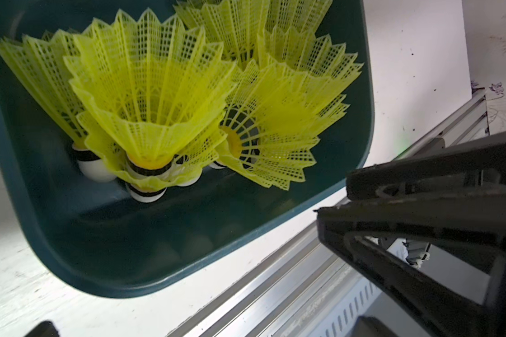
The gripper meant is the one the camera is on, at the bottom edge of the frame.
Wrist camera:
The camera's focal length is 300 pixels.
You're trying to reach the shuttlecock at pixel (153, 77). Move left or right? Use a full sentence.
Measured against the claw, the shuttlecock at pixel (153, 77) lies left.
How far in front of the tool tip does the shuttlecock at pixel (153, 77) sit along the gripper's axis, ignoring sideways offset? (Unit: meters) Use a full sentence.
Along the tool axis, the shuttlecock at pixel (153, 77) sits beyond the tool tip by 0.087m.
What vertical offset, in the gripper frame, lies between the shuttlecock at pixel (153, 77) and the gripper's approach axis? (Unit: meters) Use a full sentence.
Measured in the wrist cam image, the shuttlecock at pixel (153, 77)'s vertical distance from the end effector's aim line is 0.055m up.
